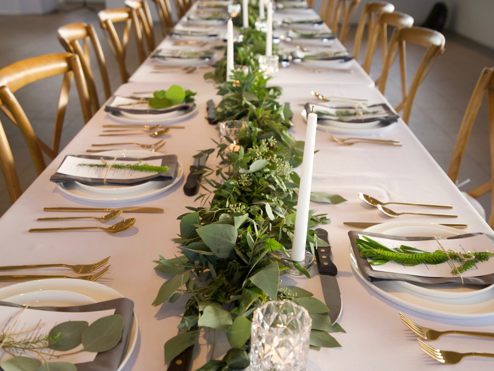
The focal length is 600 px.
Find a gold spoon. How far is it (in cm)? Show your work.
Location: (108, 229)
Opposite edges: (29, 230), (135, 223)
Size in pixels = sqrt((135 - 29)^2 + (230 - 223)^2) = 106 px
Physical size: about 20.3 cm
Distance = focal length * physical size / size in pixels = 600 * 20.3 / 106 = 114.9 cm
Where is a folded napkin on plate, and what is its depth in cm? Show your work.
Location: (134, 181)
Opposite edges: (50, 177), (177, 166)
Size in pixels = sqrt((177 - 50)^2 + (177 - 166)^2) = 127 px
Physical size: about 26.8 cm
Distance = focal length * physical size / size in pixels = 600 * 26.8 / 127 = 126.6 cm
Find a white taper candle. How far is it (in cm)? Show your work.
Location: (304, 190)
Opposite edges: (297, 260), (313, 113)
Size in pixels = sqrt((313 - 297)^2 + (260 - 113)^2) = 148 px
Physical size: about 23.6 cm
Distance = focal length * physical size / size in pixels = 600 * 23.6 / 148 = 95.7 cm
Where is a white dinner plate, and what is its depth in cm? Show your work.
Location: (122, 194)
Opposite edges: (61, 191), (183, 174)
Size in pixels = sqrt((183 - 61)^2 + (191 - 174)^2) = 123 px
Physical size: about 25.4 cm
Distance = focal length * physical size / size in pixels = 600 * 25.4 / 123 = 123.9 cm
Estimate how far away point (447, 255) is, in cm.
104.2
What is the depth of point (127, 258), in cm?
108.5
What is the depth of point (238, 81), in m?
1.62
